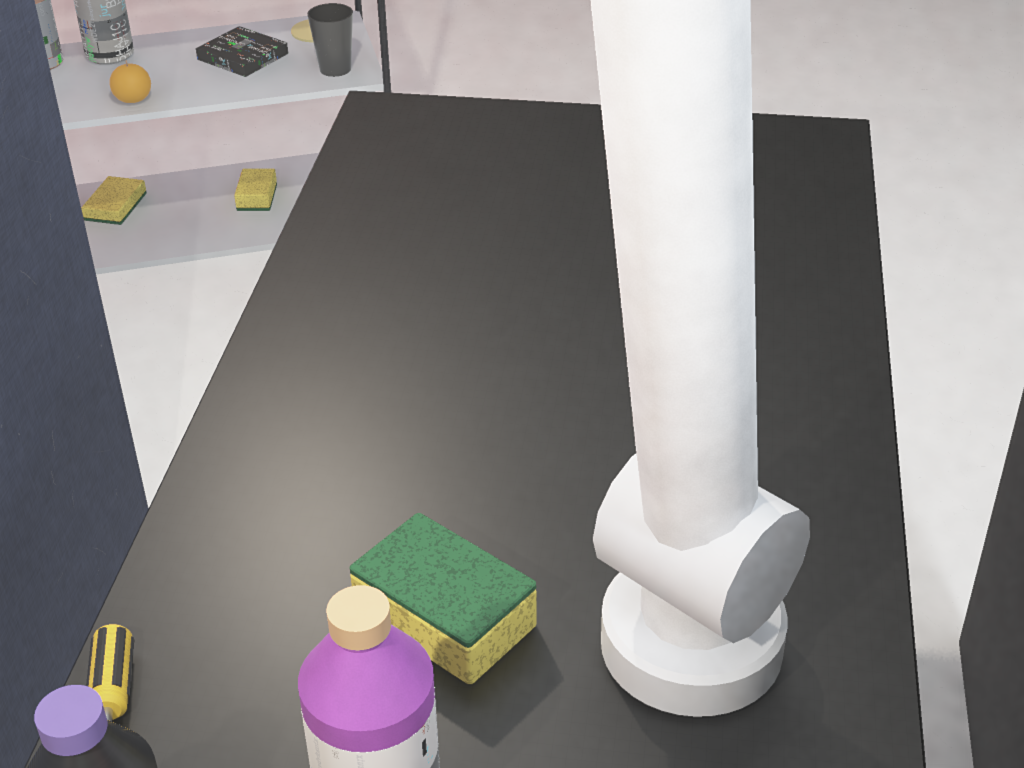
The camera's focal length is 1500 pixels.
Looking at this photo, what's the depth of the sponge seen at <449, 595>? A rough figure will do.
roughly 90 cm

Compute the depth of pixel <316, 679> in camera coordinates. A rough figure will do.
roughly 73 cm

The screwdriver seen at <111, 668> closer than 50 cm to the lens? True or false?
false

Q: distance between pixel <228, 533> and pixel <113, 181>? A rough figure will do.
roughly 181 cm

